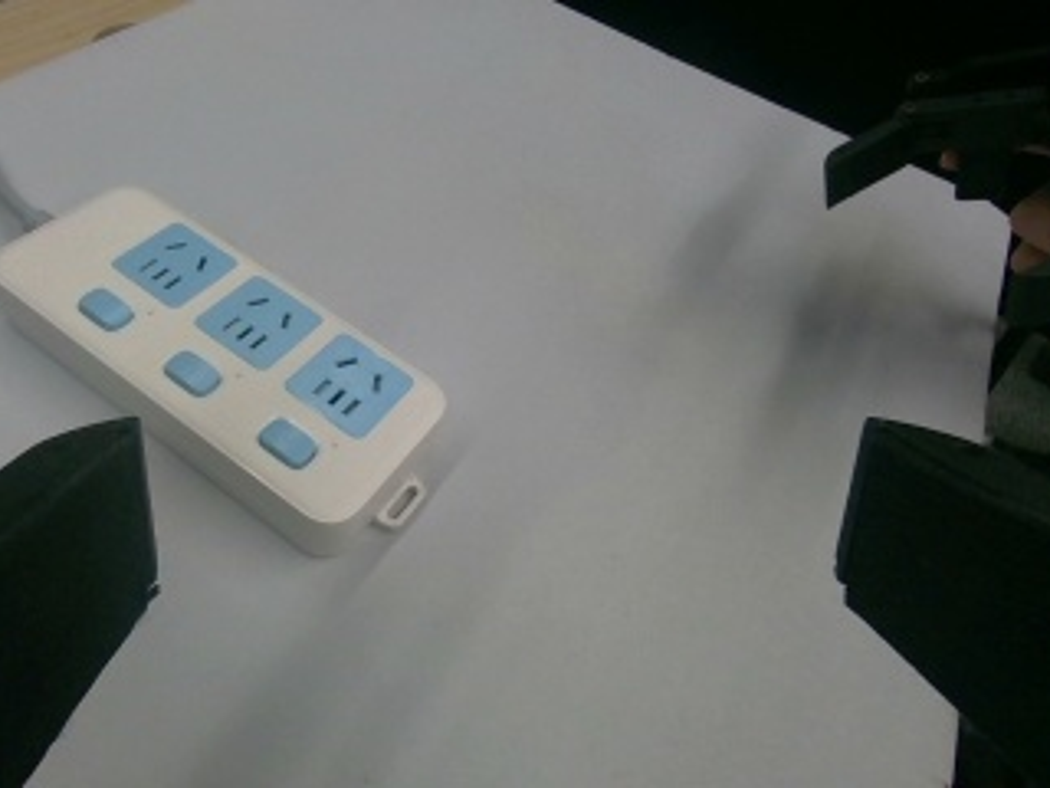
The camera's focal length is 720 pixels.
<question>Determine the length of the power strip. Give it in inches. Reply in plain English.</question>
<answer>It's 6.9 in long.</answer>
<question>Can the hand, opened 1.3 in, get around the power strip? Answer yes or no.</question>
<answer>no</answer>
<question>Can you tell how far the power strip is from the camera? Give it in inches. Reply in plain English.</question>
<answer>Roughly 9.7 in from the viewpoint.</answer>
